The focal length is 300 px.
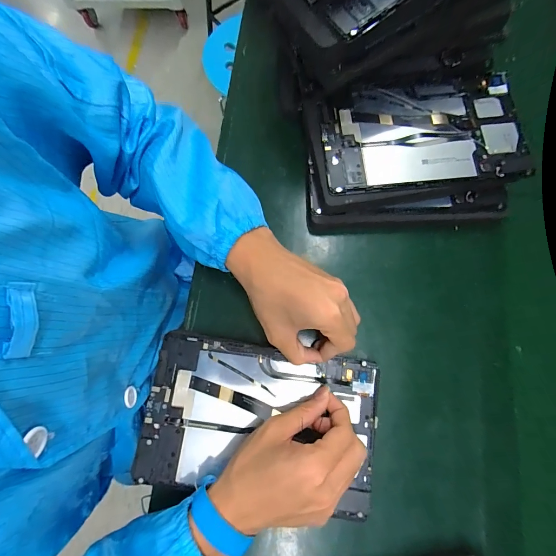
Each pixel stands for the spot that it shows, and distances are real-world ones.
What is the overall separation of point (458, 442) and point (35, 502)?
37.6 cm

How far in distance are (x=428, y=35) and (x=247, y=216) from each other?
279 millimetres

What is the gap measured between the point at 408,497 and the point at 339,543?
0.09 meters

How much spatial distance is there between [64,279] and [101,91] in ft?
0.58

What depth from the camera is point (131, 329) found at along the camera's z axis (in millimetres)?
276

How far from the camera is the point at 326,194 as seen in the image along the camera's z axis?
14.08 inches

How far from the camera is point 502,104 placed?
380mm

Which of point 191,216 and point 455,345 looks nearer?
point 191,216

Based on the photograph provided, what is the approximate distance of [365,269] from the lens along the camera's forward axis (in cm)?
38.6

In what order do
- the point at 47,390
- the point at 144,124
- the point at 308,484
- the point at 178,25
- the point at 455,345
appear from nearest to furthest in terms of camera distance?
the point at 47,390 → the point at 308,484 → the point at 144,124 → the point at 455,345 → the point at 178,25

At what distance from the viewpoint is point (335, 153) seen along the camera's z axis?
36.5 centimetres

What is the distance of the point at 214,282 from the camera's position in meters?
0.40

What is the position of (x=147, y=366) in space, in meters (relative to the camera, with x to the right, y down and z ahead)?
(-0.138, 0.093, 0.319)

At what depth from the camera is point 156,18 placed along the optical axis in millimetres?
1385

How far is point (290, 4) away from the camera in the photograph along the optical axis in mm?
311

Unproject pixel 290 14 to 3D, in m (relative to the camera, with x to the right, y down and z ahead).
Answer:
(0.013, -0.276, 0.317)

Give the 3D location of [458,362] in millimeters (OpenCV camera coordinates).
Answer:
(210, 99, 351)

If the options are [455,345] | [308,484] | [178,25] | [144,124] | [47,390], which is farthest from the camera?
[178,25]

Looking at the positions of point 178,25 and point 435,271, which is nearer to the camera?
point 435,271

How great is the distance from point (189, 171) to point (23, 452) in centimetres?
24.0

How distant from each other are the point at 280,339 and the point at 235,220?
0.12 m

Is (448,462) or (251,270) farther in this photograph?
(448,462)

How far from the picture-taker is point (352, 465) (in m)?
0.26
